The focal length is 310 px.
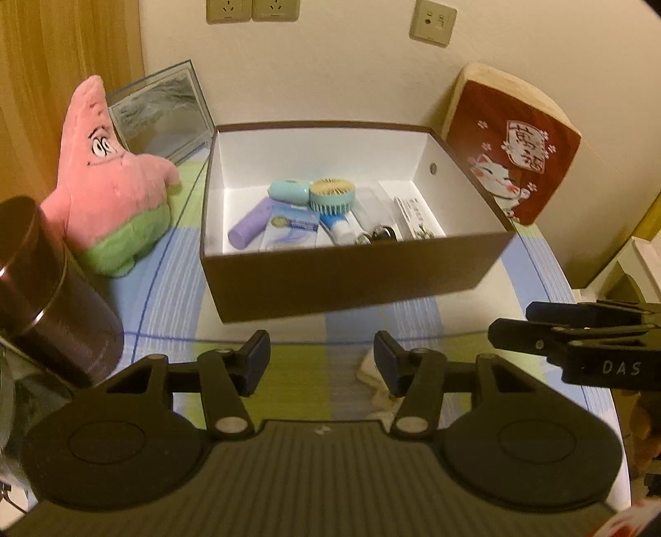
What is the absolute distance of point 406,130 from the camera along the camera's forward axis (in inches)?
17.75

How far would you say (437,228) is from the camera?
46.9cm

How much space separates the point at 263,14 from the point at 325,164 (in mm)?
315

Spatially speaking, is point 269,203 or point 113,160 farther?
point 269,203

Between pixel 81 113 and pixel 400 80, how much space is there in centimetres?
56.2

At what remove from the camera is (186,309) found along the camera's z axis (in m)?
0.34

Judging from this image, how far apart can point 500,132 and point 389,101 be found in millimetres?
252

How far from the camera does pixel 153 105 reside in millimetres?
414

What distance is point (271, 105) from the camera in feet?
1.85

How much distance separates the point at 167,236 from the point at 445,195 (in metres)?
0.42

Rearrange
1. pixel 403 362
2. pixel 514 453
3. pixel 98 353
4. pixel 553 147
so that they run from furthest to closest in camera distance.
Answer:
pixel 553 147 > pixel 98 353 > pixel 403 362 > pixel 514 453

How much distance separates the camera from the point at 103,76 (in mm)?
323

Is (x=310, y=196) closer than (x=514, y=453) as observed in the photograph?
No

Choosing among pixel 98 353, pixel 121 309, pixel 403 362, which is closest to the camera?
pixel 403 362

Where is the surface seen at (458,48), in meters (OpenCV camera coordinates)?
(0.275, -0.432, 0.469)

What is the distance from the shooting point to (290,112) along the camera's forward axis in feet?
1.91

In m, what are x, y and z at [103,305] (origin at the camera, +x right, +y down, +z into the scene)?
(-0.232, 0.045, 0.263)

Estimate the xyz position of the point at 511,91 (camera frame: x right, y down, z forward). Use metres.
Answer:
(0.303, -0.274, 0.371)

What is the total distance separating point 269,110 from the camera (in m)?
0.57

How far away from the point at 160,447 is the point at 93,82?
0.41 metres

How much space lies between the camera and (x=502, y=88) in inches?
14.69

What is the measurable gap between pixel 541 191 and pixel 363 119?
15.34 inches

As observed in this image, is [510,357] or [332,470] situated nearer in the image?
[332,470]
